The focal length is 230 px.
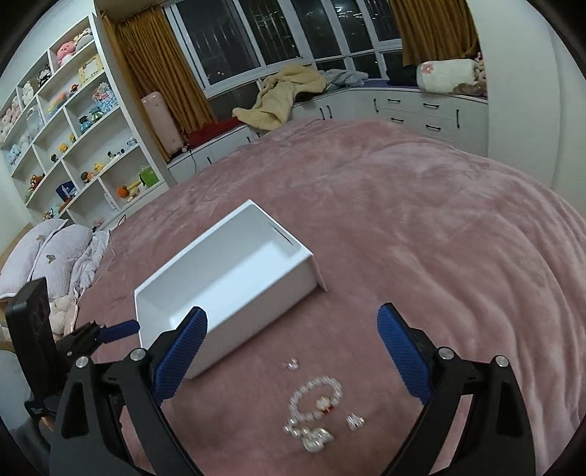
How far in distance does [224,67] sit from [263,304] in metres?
2.408

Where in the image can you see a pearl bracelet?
(317,401)

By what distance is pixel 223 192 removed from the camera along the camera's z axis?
0.782m

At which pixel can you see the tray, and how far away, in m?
(234, 315), 0.270 m

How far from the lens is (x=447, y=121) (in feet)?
3.548

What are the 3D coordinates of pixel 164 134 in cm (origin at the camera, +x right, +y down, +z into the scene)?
(-103.0, -86.5, 142.9)

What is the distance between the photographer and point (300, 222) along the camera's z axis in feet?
1.537

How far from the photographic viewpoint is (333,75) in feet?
5.546

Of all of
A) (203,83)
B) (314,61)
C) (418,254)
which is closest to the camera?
(418,254)

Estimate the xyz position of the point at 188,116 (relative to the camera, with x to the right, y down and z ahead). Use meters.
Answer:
(-0.918, -1.109, 1.587)

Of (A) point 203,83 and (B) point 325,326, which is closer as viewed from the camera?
(B) point 325,326

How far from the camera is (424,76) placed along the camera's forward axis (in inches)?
38.19

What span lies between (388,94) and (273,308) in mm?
1862

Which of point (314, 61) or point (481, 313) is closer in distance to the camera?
point (481, 313)

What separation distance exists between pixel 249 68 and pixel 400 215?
2.340 metres

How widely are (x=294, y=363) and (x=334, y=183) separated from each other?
0.408 meters

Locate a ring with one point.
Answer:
[354,421]

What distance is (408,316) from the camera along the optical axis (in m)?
0.262

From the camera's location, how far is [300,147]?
0.672 metres

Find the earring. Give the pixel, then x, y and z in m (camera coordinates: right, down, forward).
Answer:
(292, 364), at (-0.001, 0.166, 0.276)

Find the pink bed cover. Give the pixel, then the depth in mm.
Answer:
[421, 238], 346 mm

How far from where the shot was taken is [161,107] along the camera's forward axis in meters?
1.332
